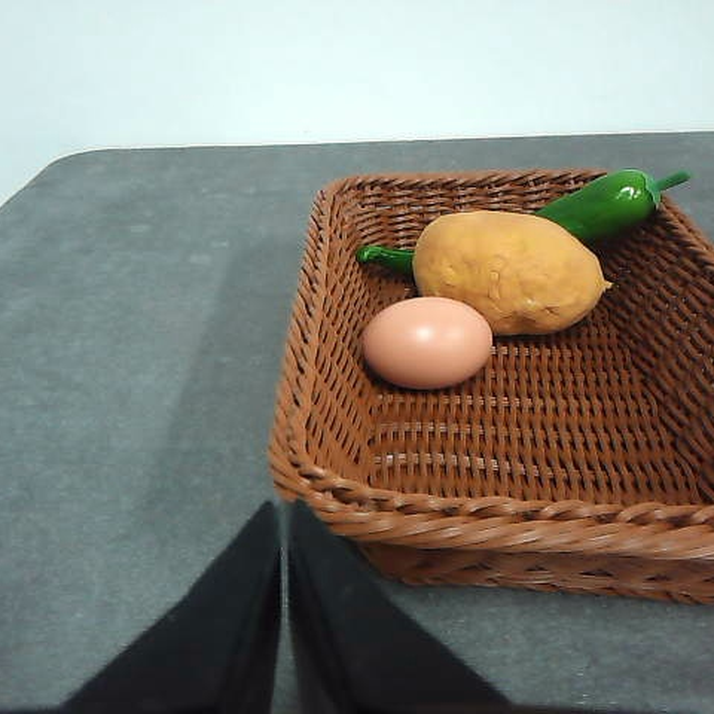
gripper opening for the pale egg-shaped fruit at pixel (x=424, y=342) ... 2.3in.
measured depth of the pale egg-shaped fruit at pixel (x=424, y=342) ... 11.8in.
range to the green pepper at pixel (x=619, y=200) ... 14.1in.
